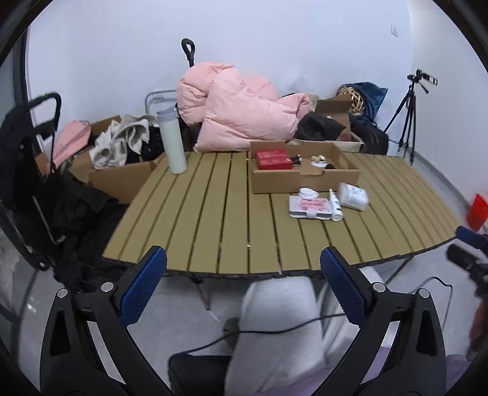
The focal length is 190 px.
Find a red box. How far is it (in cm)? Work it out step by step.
Location: (268, 160)
Edge pixels: (256, 160), (290, 159)
Apparent size = √((290 - 256)² + (160 - 159)²) = 34 px
Physical size ≈ 10.7 cm
Distance = focal length × physical size / apparent size = 190 × 10.7 / 34 = 59.8 cm
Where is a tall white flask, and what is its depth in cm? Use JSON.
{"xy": [166, 117], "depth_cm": 48.1}
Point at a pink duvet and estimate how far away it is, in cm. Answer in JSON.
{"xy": [239, 110], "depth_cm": 62.2}
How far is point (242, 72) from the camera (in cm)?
94.8
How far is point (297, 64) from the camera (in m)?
0.902
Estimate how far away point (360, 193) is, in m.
0.418
